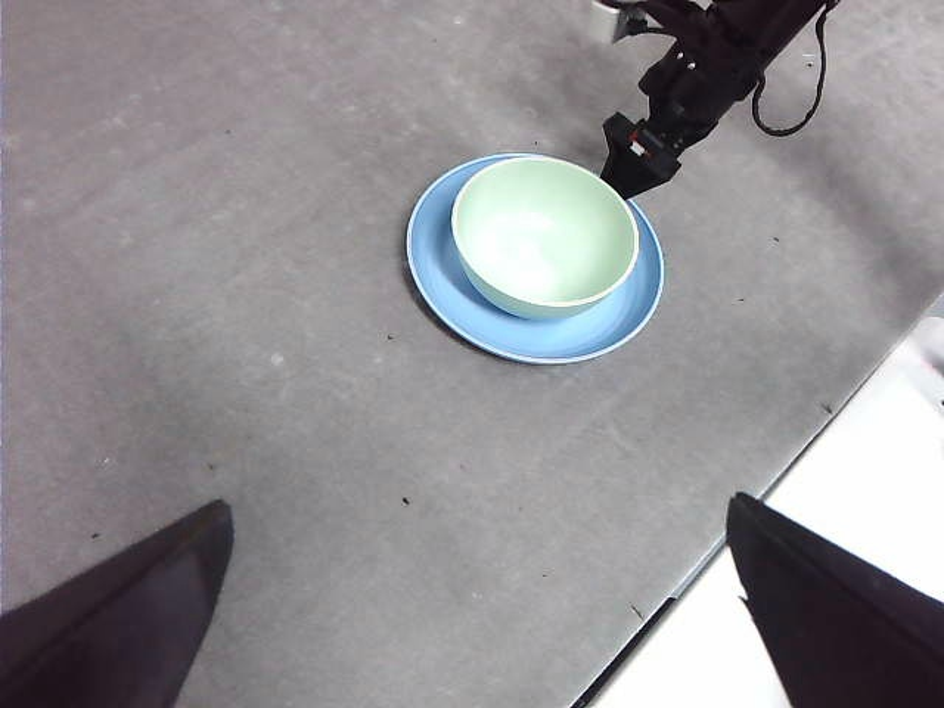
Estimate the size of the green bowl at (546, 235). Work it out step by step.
Real size ≈ 13.1 cm
Edge pixels: (507, 160), (582, 309)
Size in the image = √((582 - 507)² + (309 - 160)²) = 167 px
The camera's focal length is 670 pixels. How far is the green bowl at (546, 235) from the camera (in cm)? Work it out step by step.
Depth = focal length × real size / size in the image = 670 × 13.1 / 167 = 52.6 cm
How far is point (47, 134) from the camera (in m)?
0.543
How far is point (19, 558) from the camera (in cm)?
38.8
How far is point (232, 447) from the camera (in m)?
0.434
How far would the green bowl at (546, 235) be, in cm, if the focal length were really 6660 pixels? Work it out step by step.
Depth = focal length × real size / size in the image = 6660 × 13.1 / 167 = 522.4 cm
